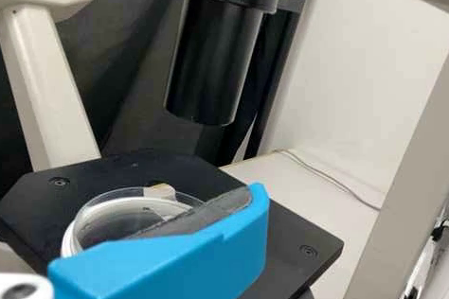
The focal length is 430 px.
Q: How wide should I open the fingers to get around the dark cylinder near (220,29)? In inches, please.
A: The physical width of the dark cylinder near (220,29) comes out to 1.6 inches.
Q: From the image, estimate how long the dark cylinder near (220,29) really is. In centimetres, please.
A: Lengthwise, the dark cylinder near (220,29) comes in at around 6.9 centimetres.
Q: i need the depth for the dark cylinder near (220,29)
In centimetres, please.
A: The camera sees the dark cylinder near (220,29) at a depth of 22.7 centimetres.
